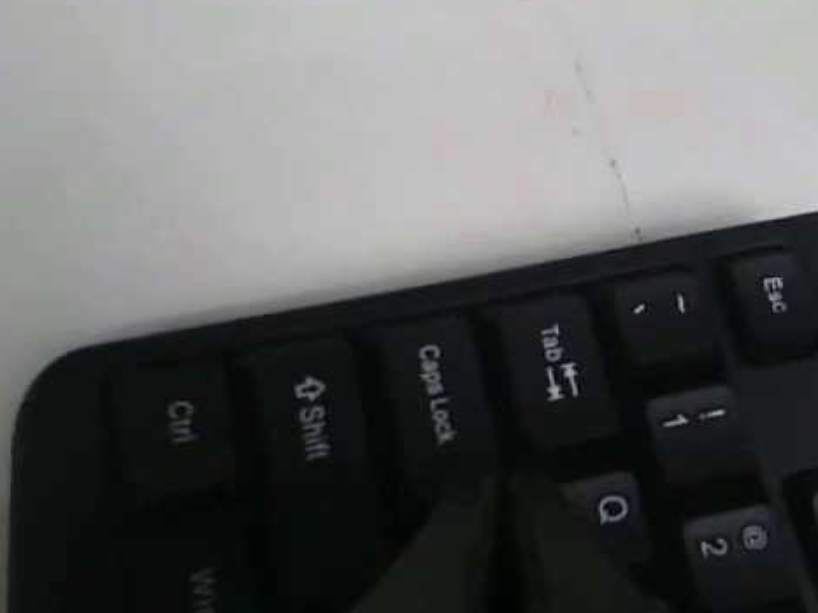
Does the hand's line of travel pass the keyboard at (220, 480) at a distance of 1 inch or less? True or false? False
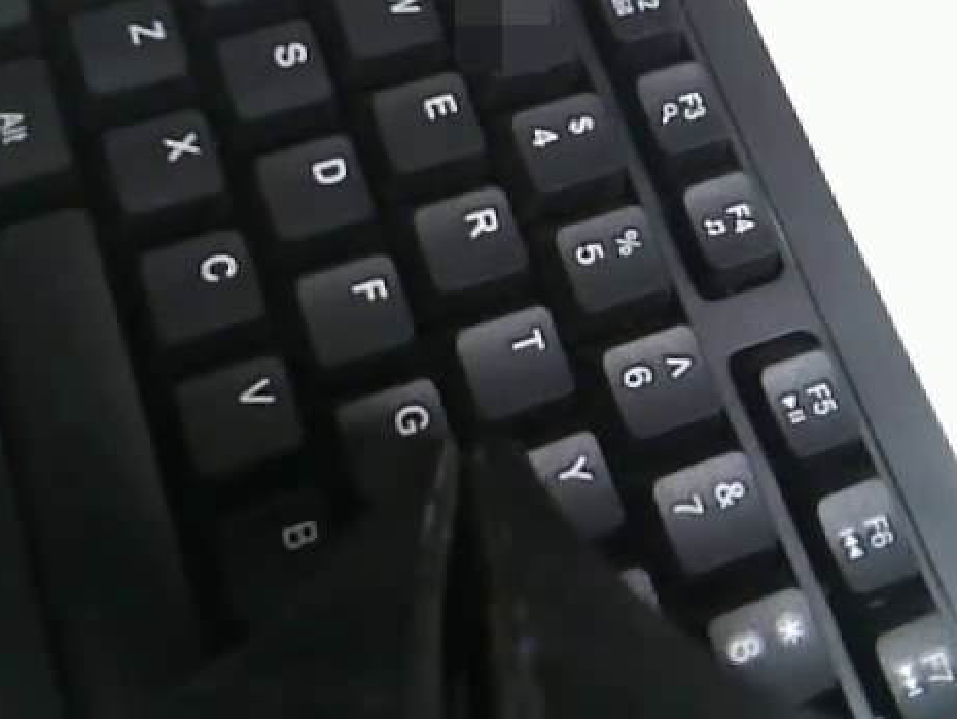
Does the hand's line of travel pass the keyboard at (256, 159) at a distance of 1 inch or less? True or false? False
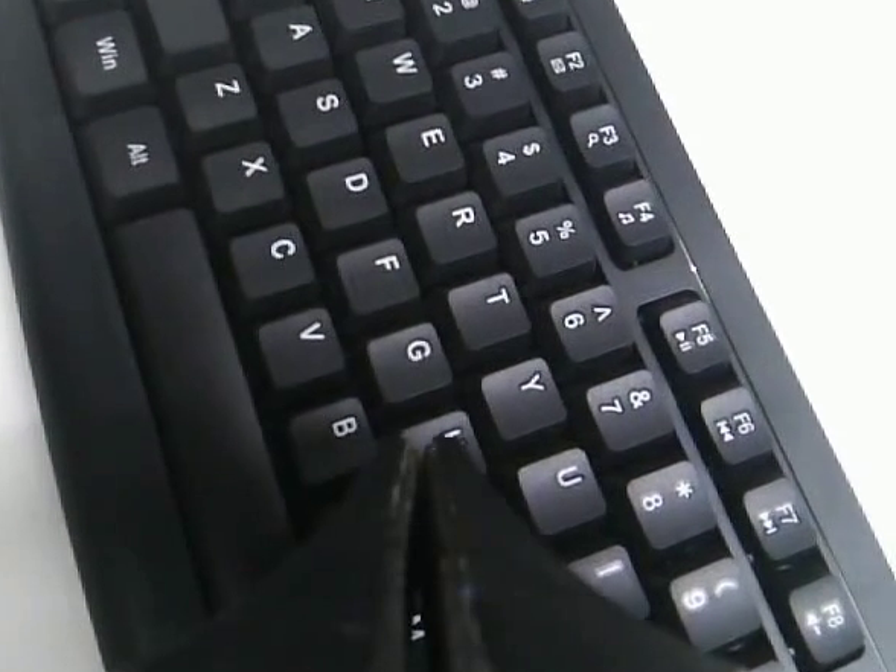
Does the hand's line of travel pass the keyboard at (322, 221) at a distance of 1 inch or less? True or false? False
